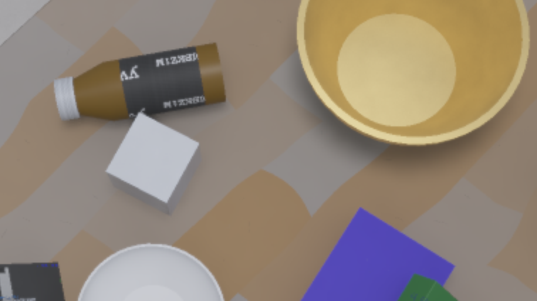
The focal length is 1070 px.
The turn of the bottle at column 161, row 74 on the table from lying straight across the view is 11 degrees.
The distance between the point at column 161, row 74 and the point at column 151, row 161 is 6.4 centimetres.
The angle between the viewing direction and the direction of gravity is 15 degrees.
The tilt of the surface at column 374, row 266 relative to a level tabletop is 0 degrees.
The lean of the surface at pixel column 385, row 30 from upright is 90 degrees.
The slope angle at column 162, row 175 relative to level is 0 degrees.
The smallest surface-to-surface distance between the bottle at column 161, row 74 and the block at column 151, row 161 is 0.6 centimetres.
